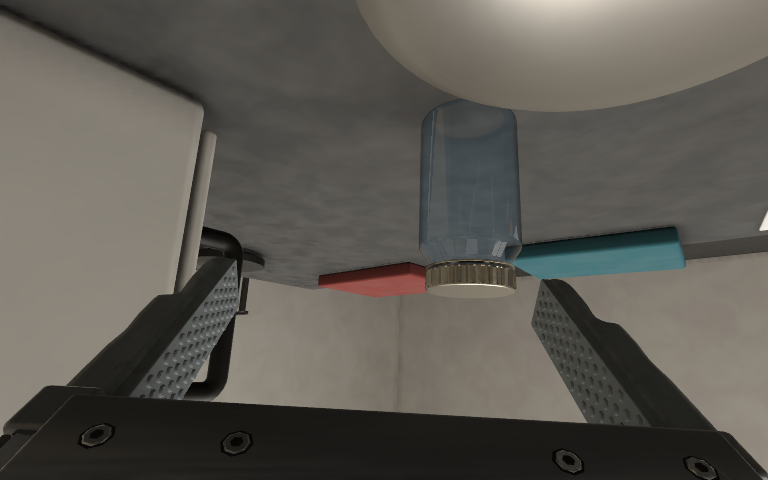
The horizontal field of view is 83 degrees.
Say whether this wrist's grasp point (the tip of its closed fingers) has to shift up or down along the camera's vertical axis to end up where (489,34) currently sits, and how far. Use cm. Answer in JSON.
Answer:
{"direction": "up", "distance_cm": 9.5}

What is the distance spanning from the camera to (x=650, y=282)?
3978 millimetres

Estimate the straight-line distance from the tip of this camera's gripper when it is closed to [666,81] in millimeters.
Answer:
146

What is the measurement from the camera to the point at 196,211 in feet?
1.06

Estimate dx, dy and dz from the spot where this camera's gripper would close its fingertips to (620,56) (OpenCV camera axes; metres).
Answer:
(0.090, -0.090, 0.006)

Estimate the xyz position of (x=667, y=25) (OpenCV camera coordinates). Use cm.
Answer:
(9.9, -7.5, 15.3)

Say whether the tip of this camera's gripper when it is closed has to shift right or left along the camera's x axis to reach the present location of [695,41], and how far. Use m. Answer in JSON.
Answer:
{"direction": "right", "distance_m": 0.112}

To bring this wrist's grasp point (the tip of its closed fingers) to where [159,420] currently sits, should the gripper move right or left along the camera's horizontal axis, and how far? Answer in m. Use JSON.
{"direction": "left", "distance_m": 0.037}

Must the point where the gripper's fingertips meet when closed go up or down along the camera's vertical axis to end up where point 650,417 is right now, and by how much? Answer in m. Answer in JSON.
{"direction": "down", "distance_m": 0.020}

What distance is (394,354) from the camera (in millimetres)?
5688

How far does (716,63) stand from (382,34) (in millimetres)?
131

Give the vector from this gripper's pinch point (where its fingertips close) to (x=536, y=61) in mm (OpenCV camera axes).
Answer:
(59, -90, 11)

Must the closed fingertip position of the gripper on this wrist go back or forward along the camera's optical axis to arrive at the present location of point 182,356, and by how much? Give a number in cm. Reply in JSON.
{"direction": "back", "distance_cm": 4.7}

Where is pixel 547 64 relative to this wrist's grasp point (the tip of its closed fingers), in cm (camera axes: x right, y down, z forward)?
(6.4, -9.0, 1.2)

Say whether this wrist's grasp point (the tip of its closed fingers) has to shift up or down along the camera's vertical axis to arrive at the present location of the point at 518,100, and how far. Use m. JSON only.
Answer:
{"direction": "up", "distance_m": 0.083}

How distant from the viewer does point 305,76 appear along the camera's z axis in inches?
12.14

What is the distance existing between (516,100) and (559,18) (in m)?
0.05

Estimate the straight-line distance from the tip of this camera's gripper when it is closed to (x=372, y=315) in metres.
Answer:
5.41

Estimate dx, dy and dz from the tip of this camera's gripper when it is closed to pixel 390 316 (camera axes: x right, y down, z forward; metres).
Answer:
(0.084, 0.986, 5.579)

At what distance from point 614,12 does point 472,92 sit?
6.2 cm
